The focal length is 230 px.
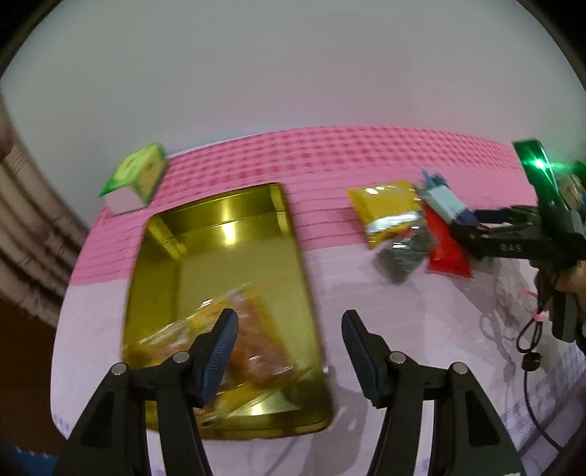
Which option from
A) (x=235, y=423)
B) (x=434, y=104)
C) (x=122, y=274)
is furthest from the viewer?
(x=434, y=104)

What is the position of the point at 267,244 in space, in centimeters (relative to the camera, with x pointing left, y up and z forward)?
(2.3, 0.9, 25.0)

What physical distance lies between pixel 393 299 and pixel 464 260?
101 mm

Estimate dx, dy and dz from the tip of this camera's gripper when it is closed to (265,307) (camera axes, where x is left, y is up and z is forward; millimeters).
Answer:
(22, -17, 80)

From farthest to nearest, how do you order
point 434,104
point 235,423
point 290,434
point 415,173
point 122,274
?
point 434,104
point 415,173
point 122,274
point 235,423
point 290,434

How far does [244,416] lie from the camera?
0.503 feet

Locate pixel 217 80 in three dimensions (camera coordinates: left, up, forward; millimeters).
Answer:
(132, 318, 307)

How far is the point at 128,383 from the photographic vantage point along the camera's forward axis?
5.4 cm

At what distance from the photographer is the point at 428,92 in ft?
1.015

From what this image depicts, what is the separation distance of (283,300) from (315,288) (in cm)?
3.4

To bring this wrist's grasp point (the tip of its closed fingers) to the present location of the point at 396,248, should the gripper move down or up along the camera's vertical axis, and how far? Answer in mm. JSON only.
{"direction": "up", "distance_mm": 39}

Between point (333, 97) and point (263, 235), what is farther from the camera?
point (333, 97)

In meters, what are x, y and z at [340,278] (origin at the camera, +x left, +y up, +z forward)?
(-0.051, -0.025, 0.218)

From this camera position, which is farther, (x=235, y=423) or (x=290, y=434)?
(x=235, y=423)

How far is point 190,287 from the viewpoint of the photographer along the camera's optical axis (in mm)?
230

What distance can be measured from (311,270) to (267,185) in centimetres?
10.2

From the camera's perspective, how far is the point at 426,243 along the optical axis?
194 millimetres

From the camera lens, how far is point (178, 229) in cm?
26.2

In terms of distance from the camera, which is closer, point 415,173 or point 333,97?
point 415,173

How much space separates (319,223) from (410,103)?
35.7 cm

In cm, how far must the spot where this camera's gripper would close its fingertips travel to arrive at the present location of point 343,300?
9.2

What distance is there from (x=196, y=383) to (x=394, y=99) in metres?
0.510

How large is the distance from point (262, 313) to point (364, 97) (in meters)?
0.423

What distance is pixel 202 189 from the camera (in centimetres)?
32.7

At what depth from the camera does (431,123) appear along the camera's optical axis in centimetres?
36.4

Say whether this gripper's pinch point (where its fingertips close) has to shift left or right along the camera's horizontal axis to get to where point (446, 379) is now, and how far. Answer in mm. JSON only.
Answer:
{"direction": "right", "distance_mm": 60}

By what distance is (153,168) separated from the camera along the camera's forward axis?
0.339 m
